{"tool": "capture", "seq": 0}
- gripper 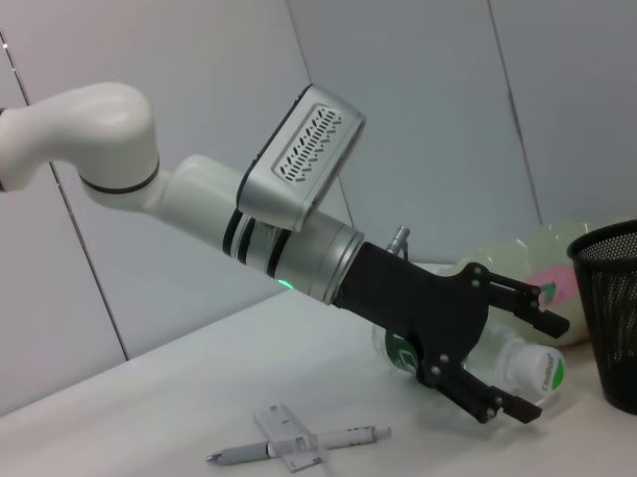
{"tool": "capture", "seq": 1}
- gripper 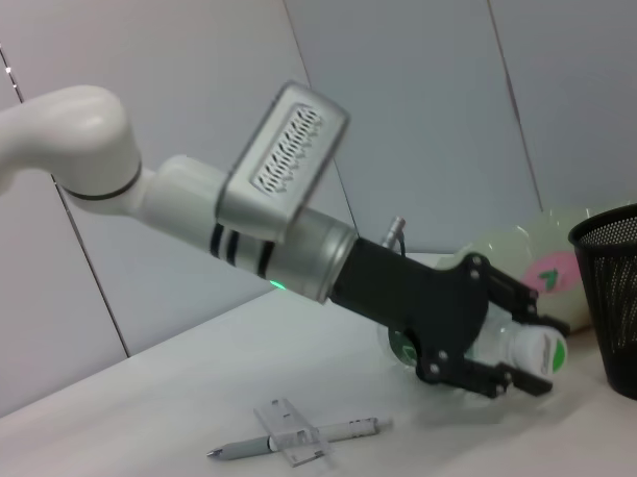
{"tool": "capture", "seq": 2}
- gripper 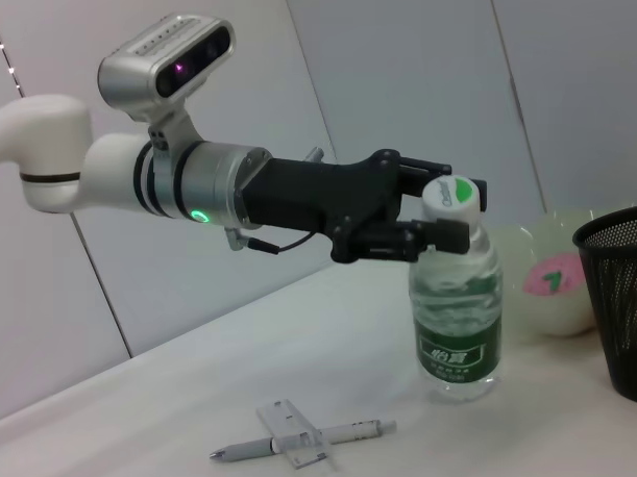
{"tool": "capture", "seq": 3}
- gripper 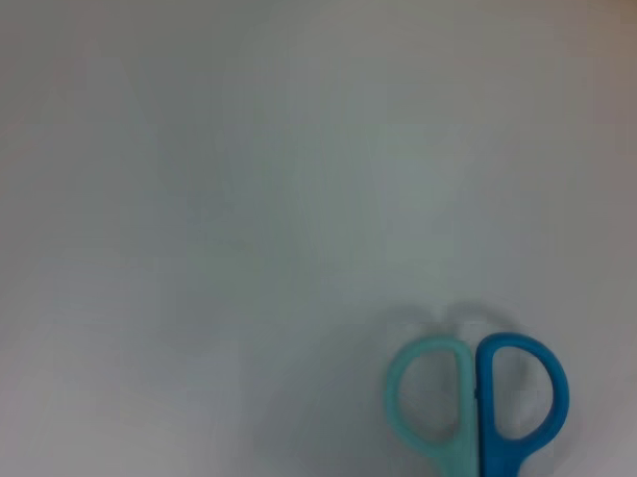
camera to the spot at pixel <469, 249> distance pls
207 millimeters.
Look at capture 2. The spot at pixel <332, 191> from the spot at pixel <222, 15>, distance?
633 millimeters.
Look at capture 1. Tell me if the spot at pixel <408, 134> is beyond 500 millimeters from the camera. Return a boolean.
True
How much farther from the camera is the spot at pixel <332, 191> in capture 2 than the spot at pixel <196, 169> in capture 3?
162 millimeters.
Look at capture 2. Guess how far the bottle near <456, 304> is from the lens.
410 millimeters.
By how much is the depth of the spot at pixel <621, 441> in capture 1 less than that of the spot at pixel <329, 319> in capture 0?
422 millimeters.
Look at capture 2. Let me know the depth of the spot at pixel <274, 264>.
970 millimeters.
